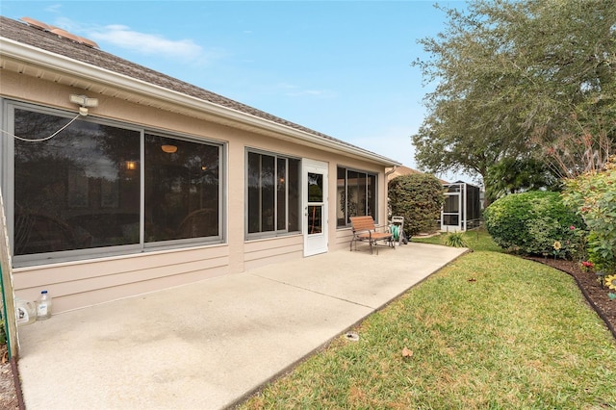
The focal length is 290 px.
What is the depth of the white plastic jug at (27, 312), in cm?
313.1
